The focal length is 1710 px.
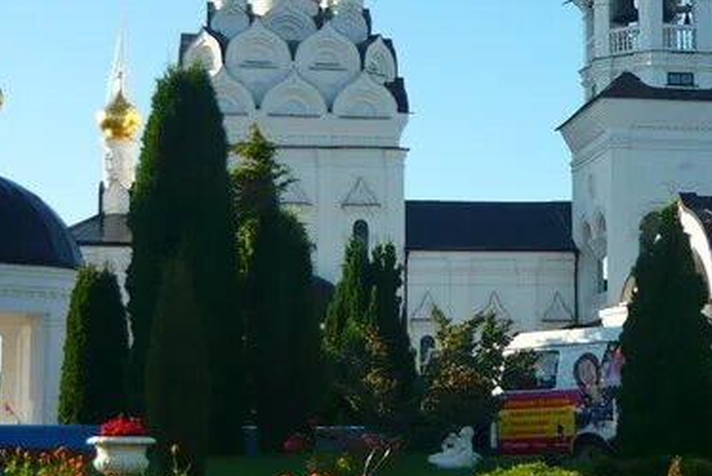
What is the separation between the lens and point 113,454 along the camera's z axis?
16127 mm

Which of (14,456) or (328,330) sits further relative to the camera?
(328,330)

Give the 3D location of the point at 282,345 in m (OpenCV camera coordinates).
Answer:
(-1.01, 1.49, 24.11)

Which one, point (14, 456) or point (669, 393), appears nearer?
point (14, 456)

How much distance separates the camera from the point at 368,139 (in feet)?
184

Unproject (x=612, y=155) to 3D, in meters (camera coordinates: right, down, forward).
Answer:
(8.40, -2.71, 55.83)

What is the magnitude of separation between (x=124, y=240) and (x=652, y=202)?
17.1 metres

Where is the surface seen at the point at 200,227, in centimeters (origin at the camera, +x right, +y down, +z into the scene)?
(-204, -15, 2298)

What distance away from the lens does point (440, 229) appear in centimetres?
5998

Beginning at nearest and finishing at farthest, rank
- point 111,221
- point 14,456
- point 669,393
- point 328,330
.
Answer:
point 14,456, point 669,393, point 328,330, point 111,221

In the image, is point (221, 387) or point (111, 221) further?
point (111, 221)

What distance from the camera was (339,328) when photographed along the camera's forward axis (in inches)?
1357

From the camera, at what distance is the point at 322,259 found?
5498 centimetres

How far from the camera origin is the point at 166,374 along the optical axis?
18.1 m

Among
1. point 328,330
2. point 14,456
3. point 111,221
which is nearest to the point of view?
point 14,456

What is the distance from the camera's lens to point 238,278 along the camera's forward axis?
926 inches

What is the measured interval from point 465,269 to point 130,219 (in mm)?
36525

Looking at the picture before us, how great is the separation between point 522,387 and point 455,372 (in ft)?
14.9

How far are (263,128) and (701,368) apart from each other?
112 feet

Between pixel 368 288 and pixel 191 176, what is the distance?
12814 millimetres

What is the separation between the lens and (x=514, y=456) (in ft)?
82.8

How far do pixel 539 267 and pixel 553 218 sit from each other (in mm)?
2410

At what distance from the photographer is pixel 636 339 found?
918 inches
